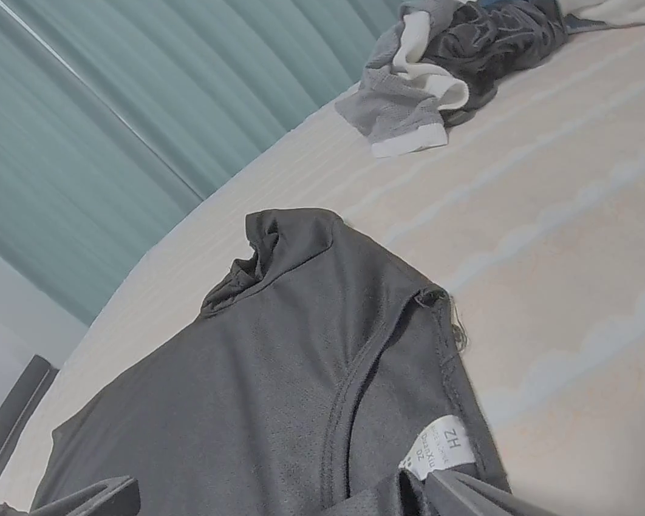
1. From where this photo was taken, how far away is pixel (x=138, y=45)? Roughly is fine. Reply in plain English.
Around 1.30m.
2. From where this photo was taken, how far away is pixel (x=144, y=346)? Roughly is fine. Reply in plain English.
Around 0.41m.
3. From where this photo was taken, how far away is pixel (x=273, y=44)? Roughly is fine. Reply in plain English.
Around 1.38m.
4. From where this photo was taken, how far away is pixel (x=288, y=142)? Roughly is fine. Reply in plain English.
Around 1.03m.
5. From where this photo was taken, how far away is pixel (x=419, y=385)? Roughly is fine. Reply in plain English.
Around 0.14m.
6. From where this photo was taken, how far away is pixel (x=425, y=468)? Roughly is fine. Reply in plain English.
Around 0.10m.
7. Depth to pixel (x=413, y=402), please. Roughly is fine. Reply in plain English.
Maybe 0.13m.
8. I'd like to know the distance between pixel (x=425, y=468) and pixel (x=413, y=402). Roughly is fine. Reply in plain English.
Approximately 0.04m.
